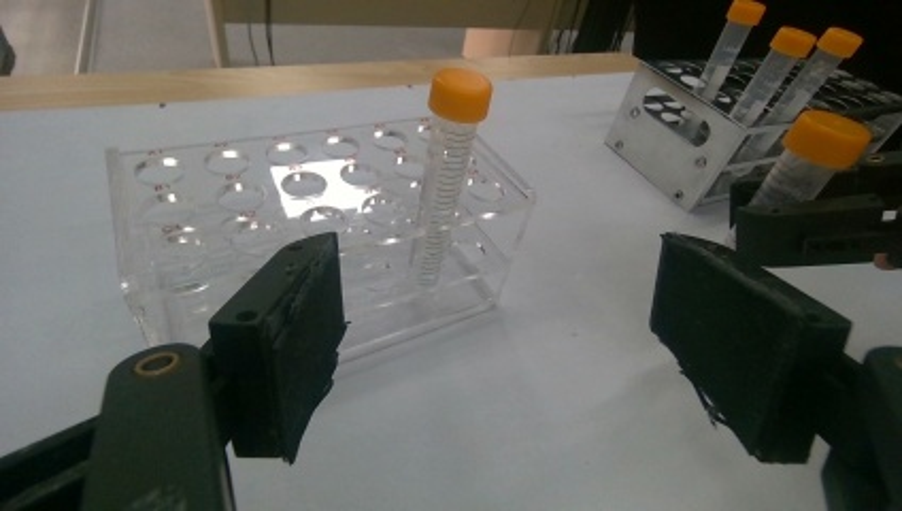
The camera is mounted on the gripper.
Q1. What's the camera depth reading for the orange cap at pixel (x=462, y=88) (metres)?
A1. 0.152 m

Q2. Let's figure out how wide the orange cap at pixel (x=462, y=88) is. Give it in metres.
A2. 0.020 m

